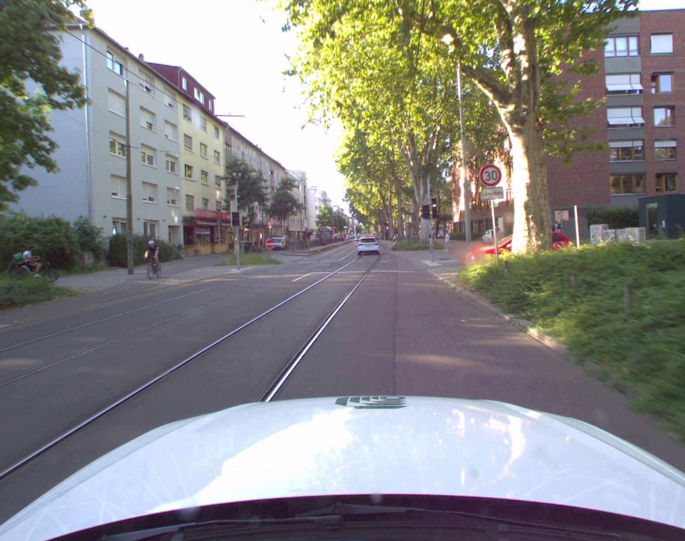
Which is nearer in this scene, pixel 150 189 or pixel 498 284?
pixel 498 284

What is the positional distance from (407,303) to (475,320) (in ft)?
7.04

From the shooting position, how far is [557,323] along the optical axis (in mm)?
6318

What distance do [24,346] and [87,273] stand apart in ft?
60.9

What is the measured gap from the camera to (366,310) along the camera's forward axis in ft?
29.2

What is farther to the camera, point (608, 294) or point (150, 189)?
point (150, 189)

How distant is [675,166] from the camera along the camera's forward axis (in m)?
36.5

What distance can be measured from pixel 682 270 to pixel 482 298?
4.07 metres

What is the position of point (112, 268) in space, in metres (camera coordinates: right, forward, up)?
(-13.73, 26.67, 0.22)

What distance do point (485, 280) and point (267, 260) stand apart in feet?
63.0

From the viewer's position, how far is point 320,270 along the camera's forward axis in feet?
65.3

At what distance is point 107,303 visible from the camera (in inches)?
479

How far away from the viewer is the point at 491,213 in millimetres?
55202

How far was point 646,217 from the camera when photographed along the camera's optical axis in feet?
90.6

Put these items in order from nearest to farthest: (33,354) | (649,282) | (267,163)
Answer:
(649,282) < (33,354) < (267,163)

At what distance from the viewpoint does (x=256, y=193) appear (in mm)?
44691

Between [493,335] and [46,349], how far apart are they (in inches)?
267

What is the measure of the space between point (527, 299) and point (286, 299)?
581cm

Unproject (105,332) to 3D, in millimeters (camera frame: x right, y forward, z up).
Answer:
(-4124, 7869, -1048)

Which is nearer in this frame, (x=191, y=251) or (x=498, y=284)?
(x=498, y=284)

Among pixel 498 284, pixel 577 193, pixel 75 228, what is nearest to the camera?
pixel 498 284

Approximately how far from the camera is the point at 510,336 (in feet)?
21.3

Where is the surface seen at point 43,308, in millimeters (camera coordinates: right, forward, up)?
(-7863, 11939, -956)
